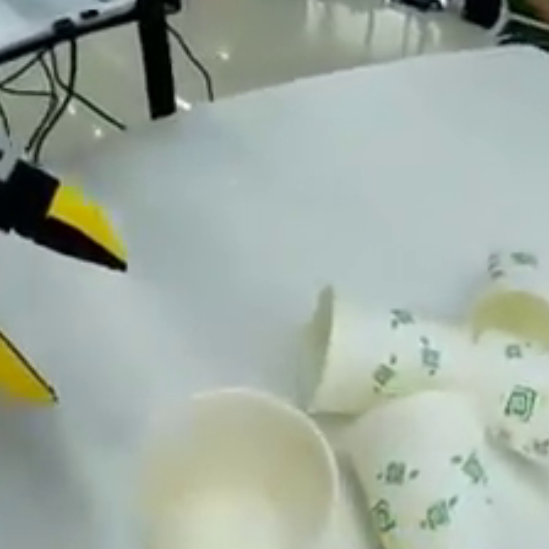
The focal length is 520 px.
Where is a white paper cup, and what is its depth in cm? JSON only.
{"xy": [236, 466], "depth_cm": 18.5}
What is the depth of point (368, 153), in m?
0.476
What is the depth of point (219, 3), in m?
3.216
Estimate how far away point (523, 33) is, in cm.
151.9
